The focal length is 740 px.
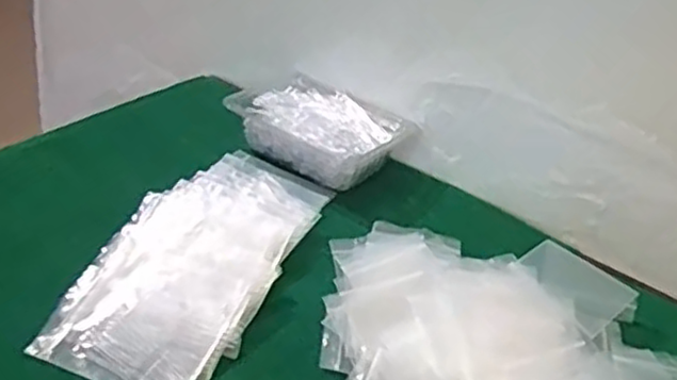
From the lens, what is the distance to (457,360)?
0.550 meters

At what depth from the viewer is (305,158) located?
737 millimetres

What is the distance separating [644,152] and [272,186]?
343 millimetres

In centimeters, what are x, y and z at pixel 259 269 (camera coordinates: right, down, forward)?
(-6.3, 6.3, 59.2)

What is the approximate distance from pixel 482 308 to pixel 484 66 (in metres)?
0.265

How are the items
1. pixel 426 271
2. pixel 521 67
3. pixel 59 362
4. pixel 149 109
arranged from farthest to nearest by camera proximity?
pixel 149 109, pixel 521 67, pixel 426 271, pixel 59 362

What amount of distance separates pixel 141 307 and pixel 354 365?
0.532 ft

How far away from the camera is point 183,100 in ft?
2.765

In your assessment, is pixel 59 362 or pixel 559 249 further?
pixel 559 249

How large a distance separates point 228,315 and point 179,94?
1.276 ft

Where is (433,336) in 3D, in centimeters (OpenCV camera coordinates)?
(7.0, 10.9, 56.3)

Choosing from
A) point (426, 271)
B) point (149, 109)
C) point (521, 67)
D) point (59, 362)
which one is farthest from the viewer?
point (149, 109)

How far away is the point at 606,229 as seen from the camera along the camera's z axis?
0.702 meters

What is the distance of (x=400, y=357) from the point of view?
0.548 m

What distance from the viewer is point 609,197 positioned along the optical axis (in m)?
0.691

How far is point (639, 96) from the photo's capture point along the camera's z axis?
2.159ft

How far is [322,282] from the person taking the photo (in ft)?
2.038

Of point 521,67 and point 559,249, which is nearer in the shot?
point 559,249

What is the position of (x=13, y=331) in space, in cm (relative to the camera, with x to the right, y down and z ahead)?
(-23.0, 9.9, 52.7)

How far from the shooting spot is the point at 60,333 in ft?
1.740

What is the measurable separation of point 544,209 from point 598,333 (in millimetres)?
167

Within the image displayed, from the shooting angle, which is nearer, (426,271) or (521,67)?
(426,271)

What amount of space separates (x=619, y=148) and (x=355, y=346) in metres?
0.311
